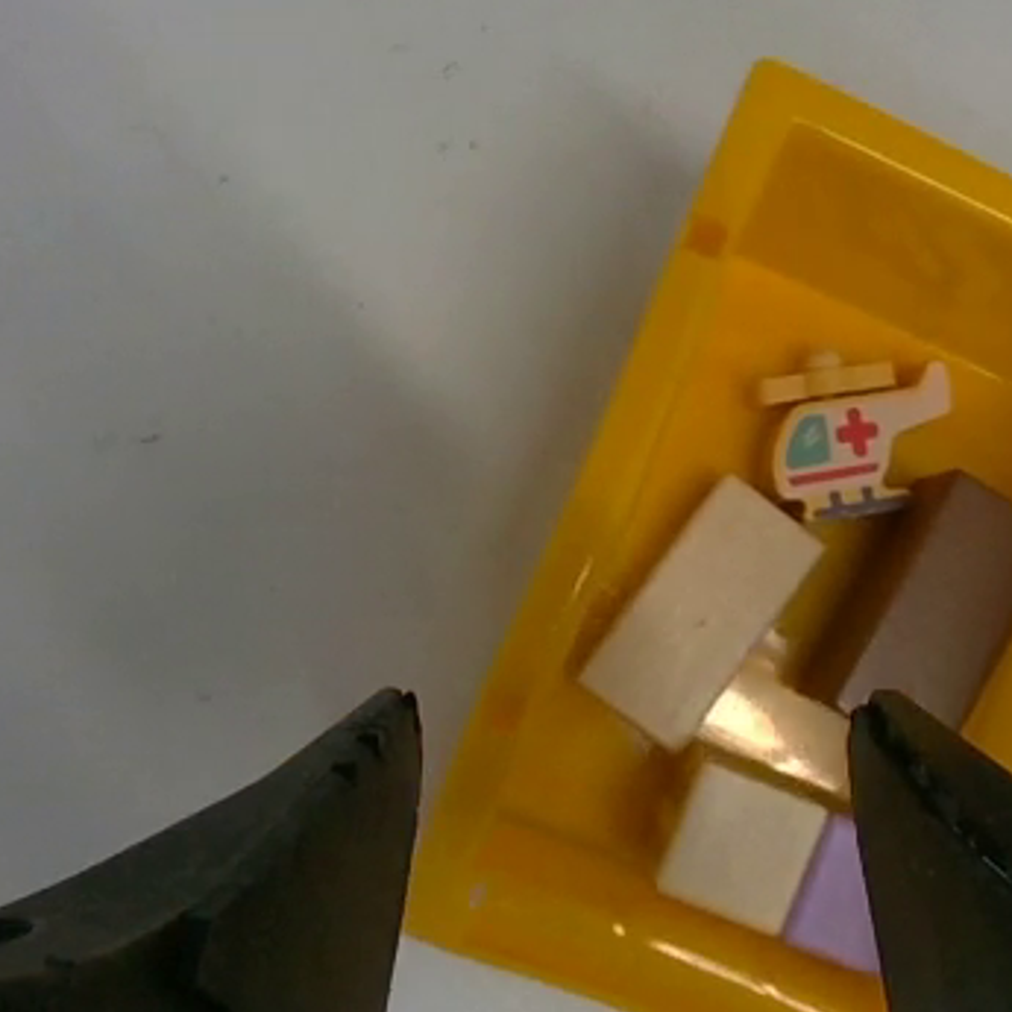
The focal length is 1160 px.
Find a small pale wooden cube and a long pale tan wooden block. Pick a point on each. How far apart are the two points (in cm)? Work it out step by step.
Small pale wooden cube: pixel (740, 846), depth: about 24.0 cm
Long pale tan wooden block: pixel (702, 608), depth: about 26.0 cm
Difference across the image: about 4.9 cm
Depth difference = 26.0 - 24.0 = 2.0 cm
Straight-line distance = sqrt(difference across the image^2 + depth difference^2) = sqrt(4.9^2 + 2.0^2) = 5.3 cm
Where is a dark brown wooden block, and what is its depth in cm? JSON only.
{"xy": [951, 599], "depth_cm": 25.1}
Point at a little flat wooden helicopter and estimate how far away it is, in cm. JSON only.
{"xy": [855, 435], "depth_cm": 26.5}
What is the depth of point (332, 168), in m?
0.266
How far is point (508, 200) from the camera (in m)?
0.270
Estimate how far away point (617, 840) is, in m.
0.268
